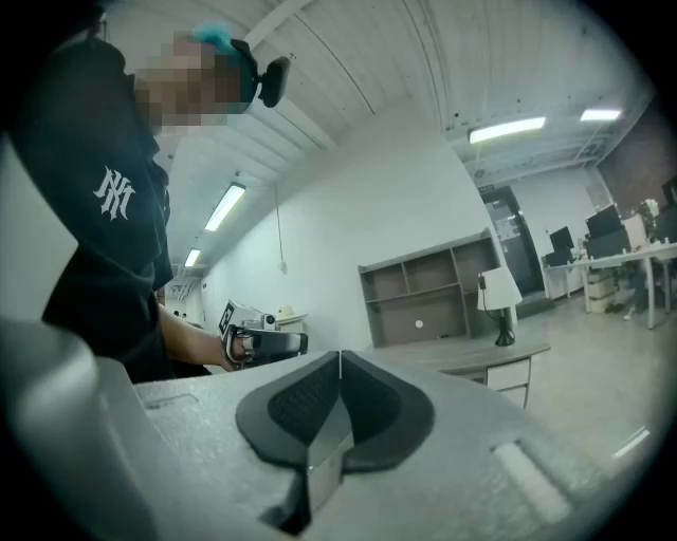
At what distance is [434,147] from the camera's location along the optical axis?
1.04m

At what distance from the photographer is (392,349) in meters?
1.00

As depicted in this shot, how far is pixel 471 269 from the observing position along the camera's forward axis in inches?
34.58

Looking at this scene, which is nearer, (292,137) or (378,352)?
(378,352)

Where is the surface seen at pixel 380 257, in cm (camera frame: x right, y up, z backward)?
(32.3, 10.9, -125.1)

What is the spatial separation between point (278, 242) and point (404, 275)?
1.60 meters

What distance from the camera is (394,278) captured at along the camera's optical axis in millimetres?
1154

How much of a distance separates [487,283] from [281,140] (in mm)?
2416

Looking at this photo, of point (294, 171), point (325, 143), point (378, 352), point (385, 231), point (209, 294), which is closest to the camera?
point (378, 352)

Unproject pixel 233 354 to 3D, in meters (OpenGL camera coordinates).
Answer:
(-0.170, -0.133, -0.210)

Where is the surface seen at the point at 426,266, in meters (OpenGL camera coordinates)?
(0.610, 0.029, -1.041)

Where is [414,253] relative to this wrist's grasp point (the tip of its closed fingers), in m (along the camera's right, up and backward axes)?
(0.527, 0.178, -0.950)

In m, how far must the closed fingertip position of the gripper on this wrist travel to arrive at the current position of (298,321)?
1.67

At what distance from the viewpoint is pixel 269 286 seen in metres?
2.01

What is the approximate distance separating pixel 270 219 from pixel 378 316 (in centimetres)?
197.6

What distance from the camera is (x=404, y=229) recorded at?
1.16 metres

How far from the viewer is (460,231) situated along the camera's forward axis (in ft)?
3.06

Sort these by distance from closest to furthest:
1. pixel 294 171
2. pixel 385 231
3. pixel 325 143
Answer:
1. pixel 385 231
2. pixel 325 143
3. pixel 294 171

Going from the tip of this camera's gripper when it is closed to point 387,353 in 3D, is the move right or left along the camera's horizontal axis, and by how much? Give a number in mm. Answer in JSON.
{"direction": "right", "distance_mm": 315}

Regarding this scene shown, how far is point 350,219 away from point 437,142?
105.7 cm

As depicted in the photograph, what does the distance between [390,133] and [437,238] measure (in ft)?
3.91

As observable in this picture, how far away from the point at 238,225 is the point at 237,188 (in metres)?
1.29

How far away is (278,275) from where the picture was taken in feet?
6.31

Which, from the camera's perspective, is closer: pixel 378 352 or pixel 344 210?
pixel 378 352

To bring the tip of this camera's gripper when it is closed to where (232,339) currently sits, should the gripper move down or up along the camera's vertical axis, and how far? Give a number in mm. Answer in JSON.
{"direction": "down", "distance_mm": 56}

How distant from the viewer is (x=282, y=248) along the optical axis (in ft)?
6.33
